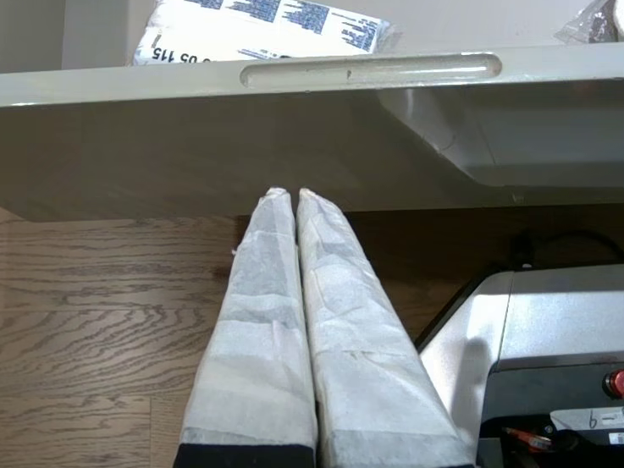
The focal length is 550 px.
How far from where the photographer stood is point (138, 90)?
0.868 ft

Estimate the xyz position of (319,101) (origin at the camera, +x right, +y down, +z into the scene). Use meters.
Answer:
(0.003, -0.066, 0.279)

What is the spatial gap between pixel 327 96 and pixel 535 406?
0.462 m

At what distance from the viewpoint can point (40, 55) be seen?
443mm

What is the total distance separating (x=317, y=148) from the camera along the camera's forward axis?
0.334 metres

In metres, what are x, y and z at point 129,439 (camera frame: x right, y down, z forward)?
(-0.273, 0.307, 0.797)

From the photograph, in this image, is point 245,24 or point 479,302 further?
point 479,302

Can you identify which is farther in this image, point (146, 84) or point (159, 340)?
point (159, 340)

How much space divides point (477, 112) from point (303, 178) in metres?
0.122

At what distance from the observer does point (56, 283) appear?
848 millimetres

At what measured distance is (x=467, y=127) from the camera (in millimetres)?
318

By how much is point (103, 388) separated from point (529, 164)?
0.691 m

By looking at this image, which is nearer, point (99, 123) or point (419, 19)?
point (99, 123)

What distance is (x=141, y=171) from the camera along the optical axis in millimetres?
355

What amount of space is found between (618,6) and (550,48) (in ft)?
0.898

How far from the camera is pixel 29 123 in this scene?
0.280 m

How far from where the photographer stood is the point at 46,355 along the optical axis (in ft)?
2.691
